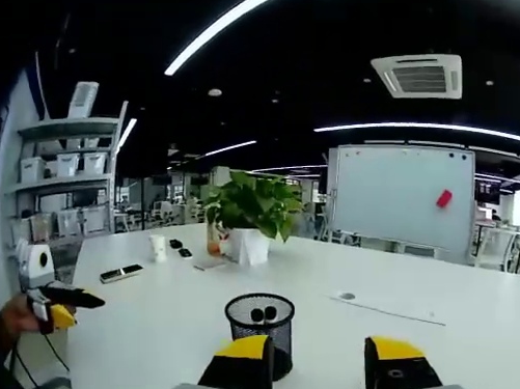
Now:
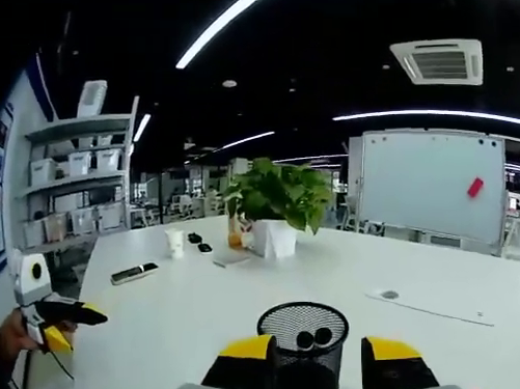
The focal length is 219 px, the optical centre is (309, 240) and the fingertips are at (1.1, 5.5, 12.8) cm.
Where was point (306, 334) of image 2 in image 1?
[258, 311]
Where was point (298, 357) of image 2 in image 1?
[253, 330]
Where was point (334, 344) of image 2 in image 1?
[282, 321]
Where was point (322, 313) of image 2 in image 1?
[277, 302]
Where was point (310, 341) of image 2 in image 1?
[262, 317]
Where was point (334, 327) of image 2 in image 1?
[285, 312]
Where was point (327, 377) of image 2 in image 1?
[281, 358]
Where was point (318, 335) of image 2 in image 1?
[266, 312]
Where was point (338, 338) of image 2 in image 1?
[286, 316]
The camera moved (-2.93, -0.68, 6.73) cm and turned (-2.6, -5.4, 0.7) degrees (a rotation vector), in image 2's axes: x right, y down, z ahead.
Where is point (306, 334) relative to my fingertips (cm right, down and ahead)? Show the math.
In image 1: (258, 311)
Lens distortion: small
Without the rotation = (258, 311) rotated by (2.6, 5.4, -0.7) degrees = (281, 300)
Parallax in y = 300 - 334 = -34 px
Pixels from centre = 300 - 240 = 60 px
Depth = (focal length * move down - pixels from centre * move ahead) / parallax = (219 * (-0.68) - 60 * 6.73) / (-34) = (-148.92 - 403.8) / (-34) = -552.72 / (-34) = 16.3 cm
Right of the camera ~ -0.2 cm
Down from the camera ~ 7.5 cm
From the fingertips = (right, down, depth) - fingertips = (-0.2, 7.5, 16.3) - (1.1, 5.5, 12.8) = (-1.3, 2.0, 3.5) cm
Would the fingertips close on that exact spot? no
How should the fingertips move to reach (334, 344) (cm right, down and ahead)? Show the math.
In image 1: (282, 321)
Lens distortion: too large to triangulate
Estimated depth ~ 17.0 cm
Right of the camera ~ 2.1 cm
Down from the camera ~ 8.9 cm
From the fingertips = (right, down, depth) - fingertips = (2.1, 8.9, 17.0) - (1.1, 5.5, 12.8) = (1.0, 3.4, 4.2) cm
Would the fingertips close on that exact spot? no
